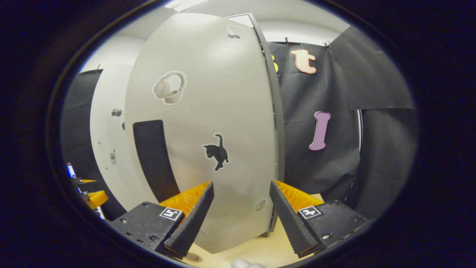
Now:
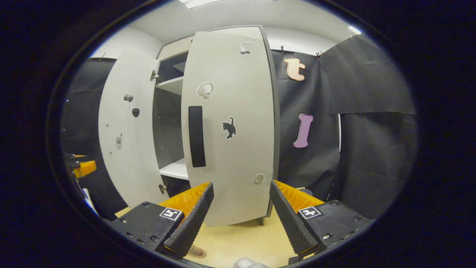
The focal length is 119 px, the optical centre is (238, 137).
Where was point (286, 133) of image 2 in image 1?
[300, 134]
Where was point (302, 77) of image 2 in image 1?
[313, 70]
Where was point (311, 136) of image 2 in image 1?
[328, 136]
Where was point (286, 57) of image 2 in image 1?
[292, 49]
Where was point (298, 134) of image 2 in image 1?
[314, 135]
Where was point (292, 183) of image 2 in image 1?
[304, 187]
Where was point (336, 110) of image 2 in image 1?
[354, 106]
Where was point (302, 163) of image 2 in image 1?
[319, 167]
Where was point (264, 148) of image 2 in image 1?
[263, 169]
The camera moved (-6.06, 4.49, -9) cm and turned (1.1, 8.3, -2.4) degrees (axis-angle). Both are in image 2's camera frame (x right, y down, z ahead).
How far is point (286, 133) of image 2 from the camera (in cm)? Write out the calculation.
In image 1: (300, 134)
Lens distortion: too large to triangulate
Depth ≈ 89.0 cm
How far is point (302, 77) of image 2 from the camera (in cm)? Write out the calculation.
In image 1: (313, 70)
Lens distortion: too large to triangulate
Depth ≈ 80.9 cm
